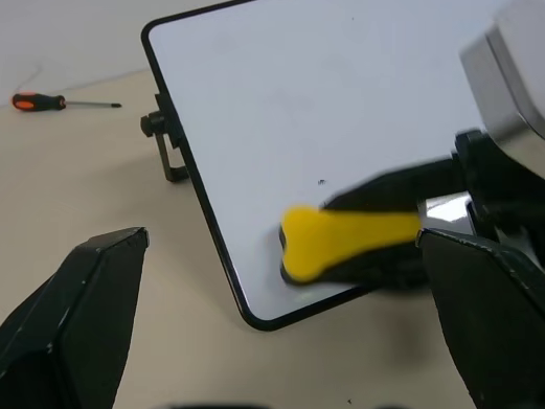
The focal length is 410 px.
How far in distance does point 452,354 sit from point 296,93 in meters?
0.191

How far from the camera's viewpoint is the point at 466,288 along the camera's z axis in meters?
0.087

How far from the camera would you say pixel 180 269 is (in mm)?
244

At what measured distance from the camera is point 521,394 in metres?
0.070

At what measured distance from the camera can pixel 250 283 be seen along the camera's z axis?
211mm

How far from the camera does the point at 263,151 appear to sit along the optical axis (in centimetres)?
23.6

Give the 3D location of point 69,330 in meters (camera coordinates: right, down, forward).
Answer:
(-0.031, 0.019, 0.061)

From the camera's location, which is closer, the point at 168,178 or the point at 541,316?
the point at 541,316

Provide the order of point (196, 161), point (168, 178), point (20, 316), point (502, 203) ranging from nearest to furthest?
point (20, 316) < point (502, 203) < point (196, 161) < point (168, 178)

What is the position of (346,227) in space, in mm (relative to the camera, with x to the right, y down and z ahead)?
(36, 11, 201)

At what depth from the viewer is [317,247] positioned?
0.651ft

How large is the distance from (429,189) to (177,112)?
0.144 m

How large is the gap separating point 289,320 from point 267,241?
42 mm

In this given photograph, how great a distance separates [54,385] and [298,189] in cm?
18.0

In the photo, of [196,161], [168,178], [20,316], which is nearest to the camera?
[20,316]

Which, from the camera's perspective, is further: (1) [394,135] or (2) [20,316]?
(1) [394,135]

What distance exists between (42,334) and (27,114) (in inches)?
19.99

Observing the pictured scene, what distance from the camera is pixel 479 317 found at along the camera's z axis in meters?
0.081

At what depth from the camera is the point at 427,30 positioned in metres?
0.277

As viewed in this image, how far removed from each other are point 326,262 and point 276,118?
95 millimetres

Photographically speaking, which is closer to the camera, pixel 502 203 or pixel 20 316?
pixel 20 316

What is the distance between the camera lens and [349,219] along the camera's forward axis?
0.203 metres

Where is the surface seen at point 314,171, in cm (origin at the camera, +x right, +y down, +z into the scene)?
(2.3, -1.9, 23.5)
